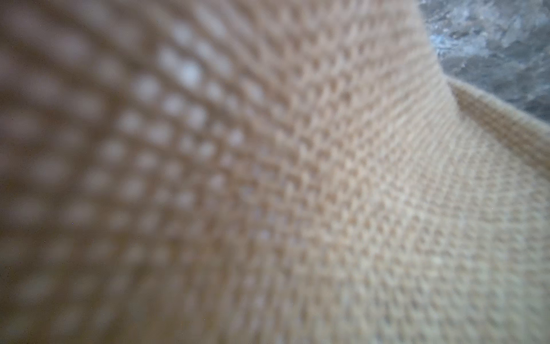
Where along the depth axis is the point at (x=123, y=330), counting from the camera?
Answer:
The depth of the point at (x=123, y=330) is 3.0 cm.
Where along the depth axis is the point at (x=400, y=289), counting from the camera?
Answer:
The depth of the point at (x=400, y=289) is 4.8 cm.
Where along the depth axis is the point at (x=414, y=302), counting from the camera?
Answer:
The depth of the point at (x=414, y=302) is 4.8 cm.
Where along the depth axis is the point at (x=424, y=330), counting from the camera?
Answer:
The depth of the point at (x=424, y=330) is 4.6 cm.
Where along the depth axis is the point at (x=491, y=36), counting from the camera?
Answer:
The depth of the point at (x=491, y=36) is 12.4 cm.
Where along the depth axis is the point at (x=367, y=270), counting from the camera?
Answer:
The depth of the point at (x=367, y=270) is 4.8 cm.
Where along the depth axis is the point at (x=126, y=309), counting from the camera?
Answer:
The point at (x=126, y=309) lies at roughly 3.1 cm from the camera.
